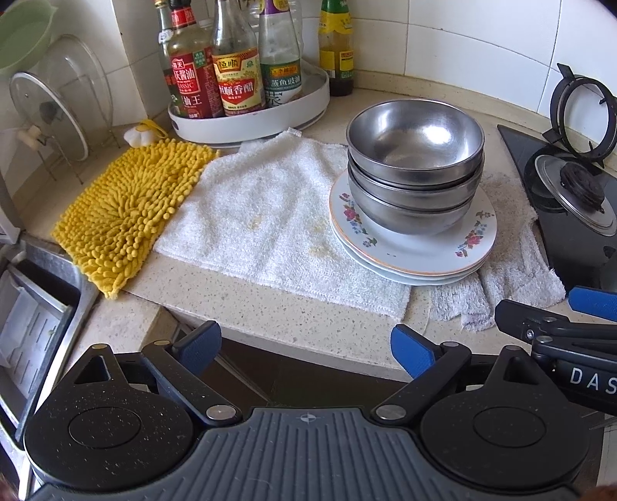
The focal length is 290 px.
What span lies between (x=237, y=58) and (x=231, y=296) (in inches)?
11.54

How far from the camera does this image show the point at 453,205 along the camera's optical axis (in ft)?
0.625

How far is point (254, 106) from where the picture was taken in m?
0.362

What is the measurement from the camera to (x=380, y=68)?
1.625 ft

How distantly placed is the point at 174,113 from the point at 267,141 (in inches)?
7.74

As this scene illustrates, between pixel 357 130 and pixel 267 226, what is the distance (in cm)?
13.4

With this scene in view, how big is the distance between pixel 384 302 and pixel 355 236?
0.062 metres

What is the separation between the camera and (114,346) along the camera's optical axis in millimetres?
227

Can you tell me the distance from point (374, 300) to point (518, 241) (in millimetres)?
197

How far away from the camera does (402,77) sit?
1.592 feet

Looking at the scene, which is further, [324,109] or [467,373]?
[324,109]

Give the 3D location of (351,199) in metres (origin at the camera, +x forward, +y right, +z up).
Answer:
(0.277, 0.043, 0.061)

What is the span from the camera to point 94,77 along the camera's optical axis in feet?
1.029

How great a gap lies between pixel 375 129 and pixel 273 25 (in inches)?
9.25

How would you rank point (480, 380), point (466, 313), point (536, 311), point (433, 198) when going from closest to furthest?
point (480, 380) → point (536, 311) → point (433, 198) → point (466, 313)

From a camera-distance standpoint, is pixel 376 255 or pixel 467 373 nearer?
pixel 467 373

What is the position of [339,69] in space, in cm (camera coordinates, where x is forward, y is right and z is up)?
(45.6, 5.9, 36.1)

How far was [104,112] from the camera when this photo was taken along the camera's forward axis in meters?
0.382

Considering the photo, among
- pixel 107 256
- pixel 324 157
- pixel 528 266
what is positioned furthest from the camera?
pixel 324 157

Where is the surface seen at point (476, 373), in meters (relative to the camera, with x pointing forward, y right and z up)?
(0.083, 0.059, -0.039)

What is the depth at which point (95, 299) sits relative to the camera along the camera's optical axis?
256 millimetres

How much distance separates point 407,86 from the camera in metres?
0.496

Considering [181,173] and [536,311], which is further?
[181,173]
